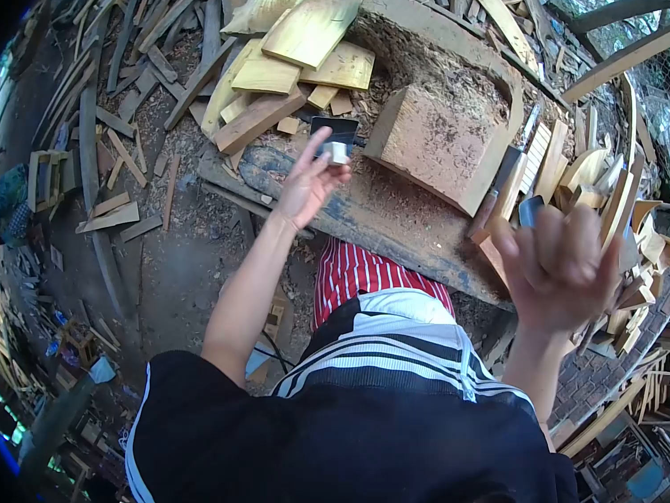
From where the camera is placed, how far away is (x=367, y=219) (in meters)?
0.632

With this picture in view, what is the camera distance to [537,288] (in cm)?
15.0

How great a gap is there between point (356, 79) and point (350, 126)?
4.19 inches

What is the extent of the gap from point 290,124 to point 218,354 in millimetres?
463

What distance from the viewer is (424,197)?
2.014 ft

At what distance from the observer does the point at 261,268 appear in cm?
36.8

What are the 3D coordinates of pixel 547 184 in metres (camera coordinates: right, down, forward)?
(0.560, -0.182, 0.548)

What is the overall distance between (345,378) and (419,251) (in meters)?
0.534

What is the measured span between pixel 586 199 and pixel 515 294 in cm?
55.0

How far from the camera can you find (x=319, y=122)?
0.520 metres

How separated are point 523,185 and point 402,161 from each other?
1.248 ft

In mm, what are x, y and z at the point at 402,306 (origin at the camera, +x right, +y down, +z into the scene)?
(97, 81, 386)

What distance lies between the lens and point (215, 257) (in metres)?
1.328

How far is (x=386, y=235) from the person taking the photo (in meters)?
0.645

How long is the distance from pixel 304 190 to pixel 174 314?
5.055 ft

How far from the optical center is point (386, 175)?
598 mm

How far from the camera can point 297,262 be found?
1.327 meters

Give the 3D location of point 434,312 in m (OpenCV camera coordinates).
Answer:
(0.148, 0.093, 0.384)
